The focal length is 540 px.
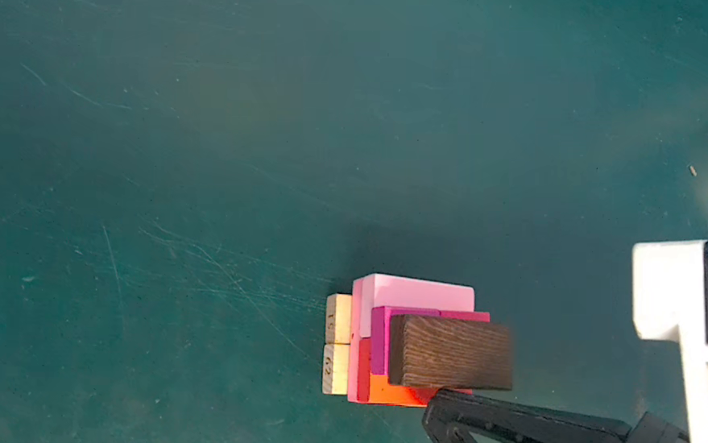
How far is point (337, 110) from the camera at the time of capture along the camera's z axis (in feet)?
1.066

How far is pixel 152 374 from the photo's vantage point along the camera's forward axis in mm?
255

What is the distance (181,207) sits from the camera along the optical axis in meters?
0.276

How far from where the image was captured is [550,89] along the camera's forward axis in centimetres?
40.4

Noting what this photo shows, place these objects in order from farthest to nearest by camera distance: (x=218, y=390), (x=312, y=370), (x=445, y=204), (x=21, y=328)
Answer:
(x=445, y=204)
(x=312, y=370)
(x=218, y=390)
(x=21, y=328)

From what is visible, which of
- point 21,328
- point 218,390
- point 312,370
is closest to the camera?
point 21,328

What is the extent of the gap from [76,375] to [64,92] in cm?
12.6

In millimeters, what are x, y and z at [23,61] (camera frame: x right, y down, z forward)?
(-157, -70, 258)

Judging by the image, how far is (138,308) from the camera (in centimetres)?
25.8

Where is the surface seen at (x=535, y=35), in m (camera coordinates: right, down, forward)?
(0.133, -0.127, 0.408)

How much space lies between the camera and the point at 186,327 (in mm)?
266

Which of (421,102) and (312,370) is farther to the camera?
(421,102)

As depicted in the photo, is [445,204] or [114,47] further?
[445,204]

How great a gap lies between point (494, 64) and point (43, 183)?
0.290 metres

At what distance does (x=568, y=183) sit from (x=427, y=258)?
13.4cm

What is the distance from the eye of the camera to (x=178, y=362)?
0.261 metres

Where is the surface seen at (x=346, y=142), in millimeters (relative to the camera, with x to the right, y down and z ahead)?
(-5, -43, 324)

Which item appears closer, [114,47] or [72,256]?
[72,256]

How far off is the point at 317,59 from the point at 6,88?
161 millimetres

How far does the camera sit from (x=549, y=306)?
1.203 ft

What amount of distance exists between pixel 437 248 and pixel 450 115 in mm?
85

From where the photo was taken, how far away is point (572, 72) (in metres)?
0.417

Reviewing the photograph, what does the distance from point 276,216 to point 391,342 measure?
0.310ft
